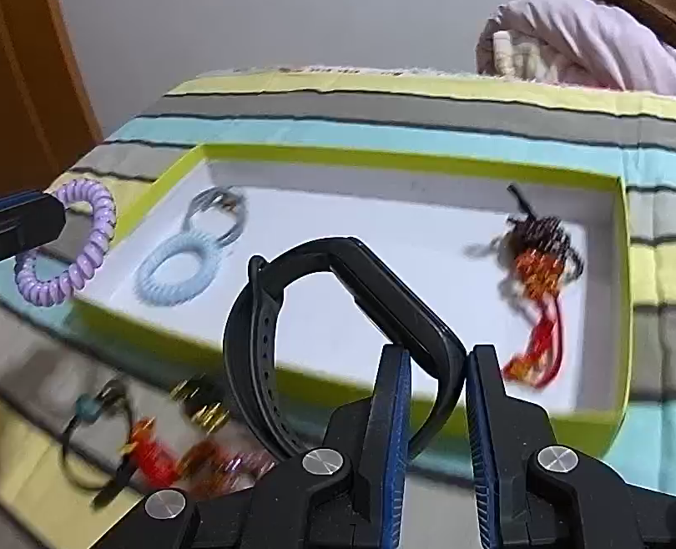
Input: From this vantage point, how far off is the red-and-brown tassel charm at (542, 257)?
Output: About 9.3 inches from the camera.
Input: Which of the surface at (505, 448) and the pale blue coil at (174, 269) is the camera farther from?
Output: That would be the pale blue coil at (174, 269).
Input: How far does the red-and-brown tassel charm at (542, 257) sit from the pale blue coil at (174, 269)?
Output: Approximately 8.2 inches.
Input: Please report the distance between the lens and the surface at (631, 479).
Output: Approximately 6.4 inches.
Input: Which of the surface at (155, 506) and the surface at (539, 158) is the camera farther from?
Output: My answer is the surface at (539, 158).
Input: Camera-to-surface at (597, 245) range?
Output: It's about 9.9 inches away.
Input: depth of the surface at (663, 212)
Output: Approximately 10.1 inches.
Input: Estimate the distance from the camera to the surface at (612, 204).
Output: The camera is 9.9 inches from the surface at (612, 204).
